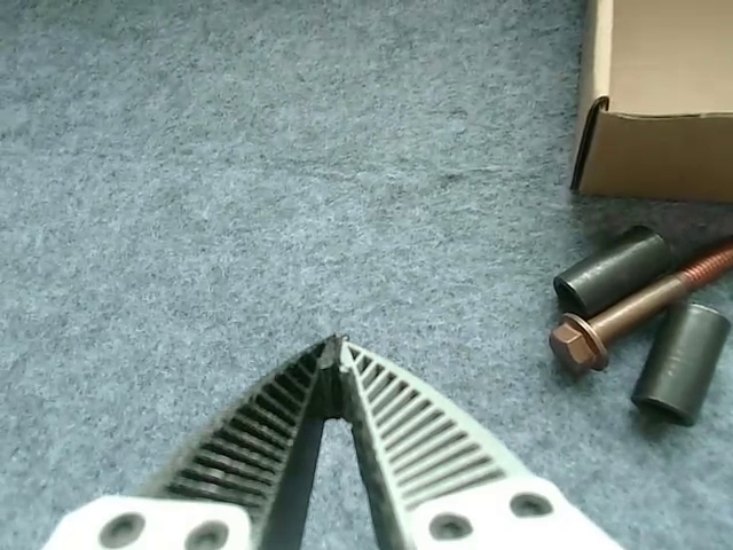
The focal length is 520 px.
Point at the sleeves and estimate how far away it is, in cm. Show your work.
Position in the image: (612, 269)
Edges: (598, 251), (626, 296)
Size in pixels = √((626 - 598)² + (296 - 251)²) = 53 px
True size ≈ 1.7 cm
Distance = focal length × true size / size in pixels = 520 × 1.7 / 53 = 16.7 cm
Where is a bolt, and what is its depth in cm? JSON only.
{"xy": [630, 316], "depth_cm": 16.6}
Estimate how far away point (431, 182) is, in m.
0.217
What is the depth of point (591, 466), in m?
0.160
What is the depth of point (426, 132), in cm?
22.8
